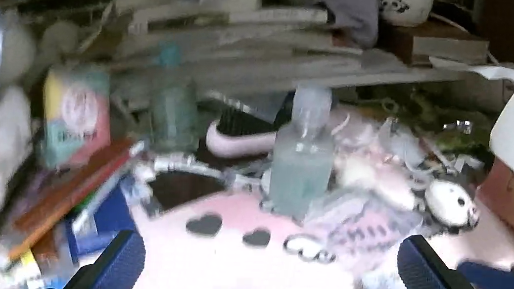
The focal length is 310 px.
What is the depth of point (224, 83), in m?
0.326
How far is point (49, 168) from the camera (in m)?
0.235
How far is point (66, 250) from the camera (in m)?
0.177
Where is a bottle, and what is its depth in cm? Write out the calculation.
Pixel: (302, 164)
Edge pixels: (273, 149), (333, 156)
Size in the image = sqrt((333 - 273)^2 + (156 - 149)^2) = 60 px
Actual size ≈ 4.5 cm
Depth = focal length * actual size / size in the image = 310 * 4.5 / 60 = 23.2 cm
